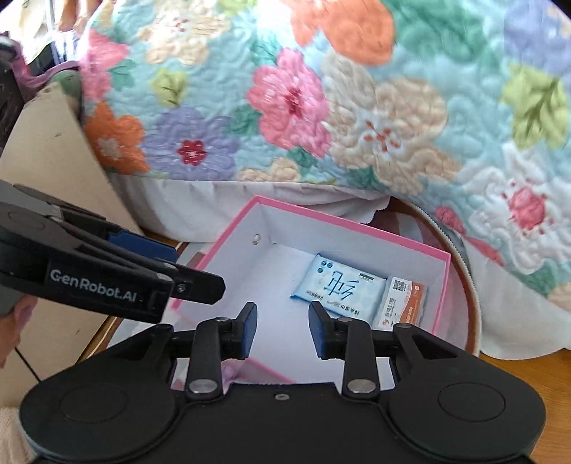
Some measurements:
Input: Distance from the point at (164, 233) to the point at (150, 362) (inches)? Reply in plain English.
Output: I'd say 17 inches.
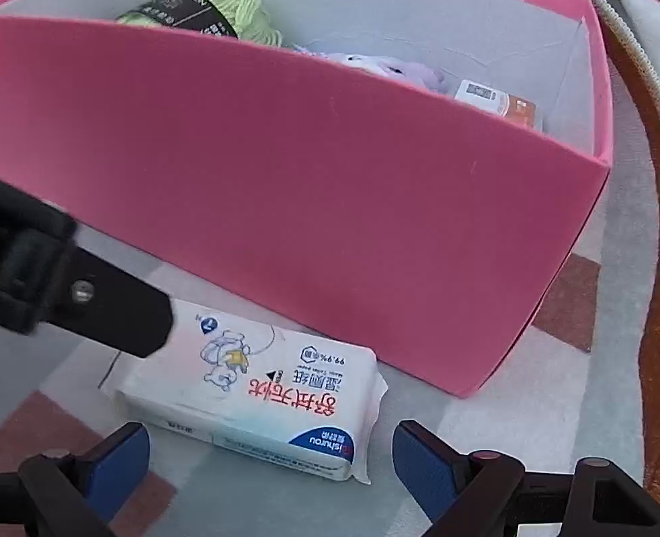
Input: Distance from the point at (155, 254) to the point at (391, 418) (inches)? Reply in plain English.
Output: I'd say 5 inches.
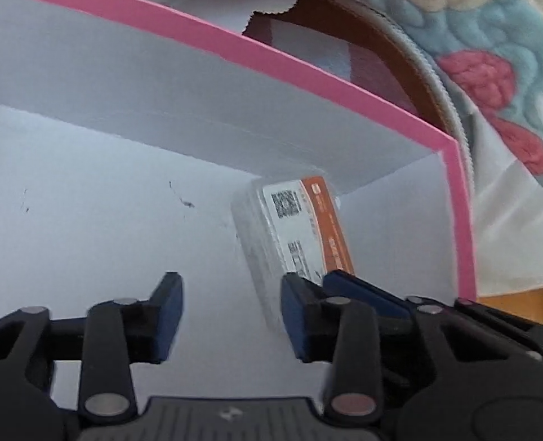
Input: Distance from the point at (138, 190) to the point at (186, 338) (inches)? Reply in plain English.
Output: I'd say 3 inches.
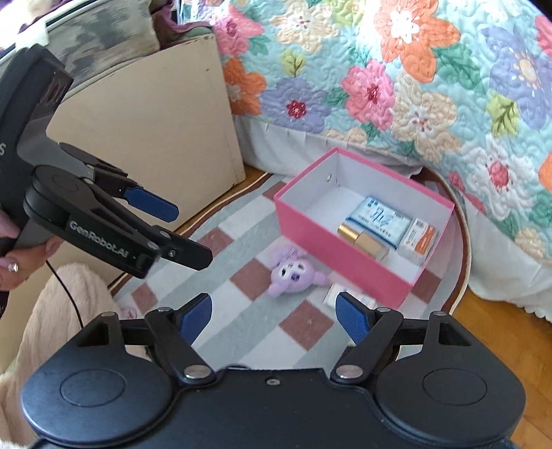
Input: Distance from the point at (303, 225) to the point at (309, 266) (inches)? Reply in plain English.
Output: I'd say 3 inches.
